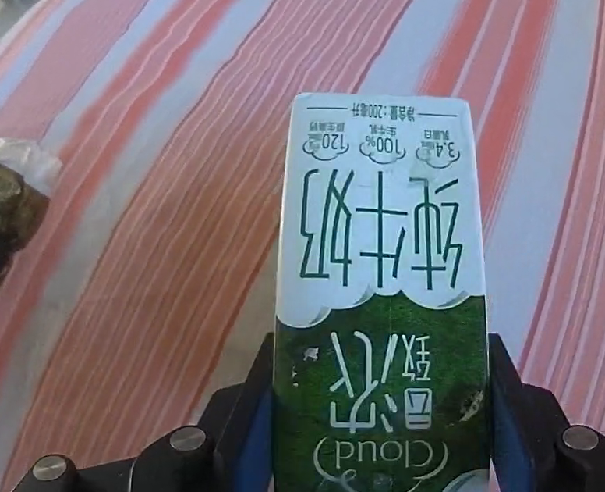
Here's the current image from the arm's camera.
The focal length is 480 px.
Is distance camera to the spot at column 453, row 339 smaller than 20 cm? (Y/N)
Y

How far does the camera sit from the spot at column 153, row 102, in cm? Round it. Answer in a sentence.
The depth of the spot at column 153, row 102 is 24 cm.

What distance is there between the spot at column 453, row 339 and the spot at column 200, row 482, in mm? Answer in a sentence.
distance from the spot at column 453, row 339 to the spot at column 200, row 482 is roughly 59 mm

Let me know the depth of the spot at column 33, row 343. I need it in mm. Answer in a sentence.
The depth of the spot at column 33, row 343 is 199 mm.

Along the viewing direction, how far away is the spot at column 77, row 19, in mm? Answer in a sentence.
From where the picture was taken, the spot at column 77, row 19 is about 314 mm away.

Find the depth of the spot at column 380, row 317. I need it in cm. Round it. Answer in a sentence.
The estimated depth of the spot at column 380, row 317 from the camera is 10 cm.

